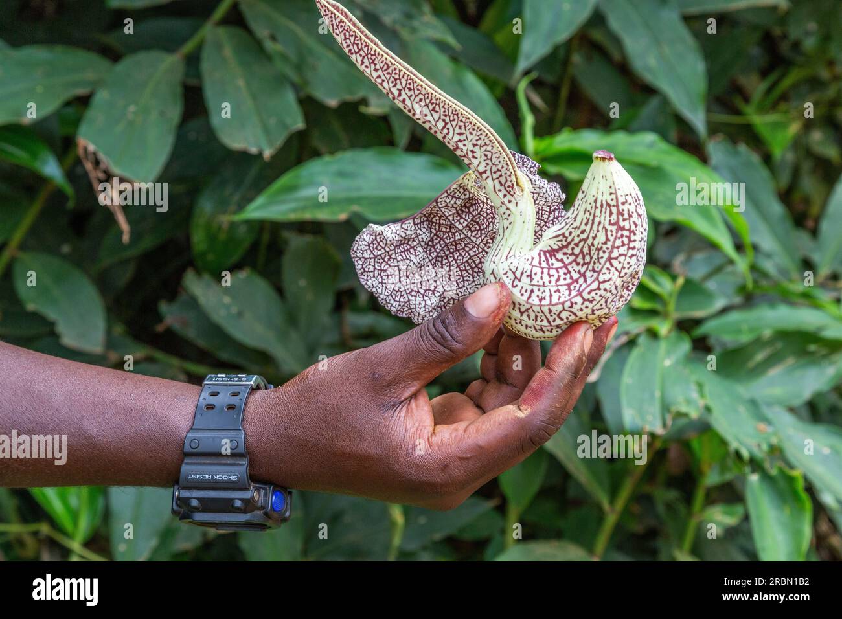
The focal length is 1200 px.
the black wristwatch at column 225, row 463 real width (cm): 5
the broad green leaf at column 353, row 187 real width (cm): 4
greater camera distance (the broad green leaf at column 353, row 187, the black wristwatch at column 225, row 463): broad green leaf
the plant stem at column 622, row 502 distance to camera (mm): 864
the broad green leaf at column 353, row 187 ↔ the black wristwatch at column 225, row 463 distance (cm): 25
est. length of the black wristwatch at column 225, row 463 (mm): 72
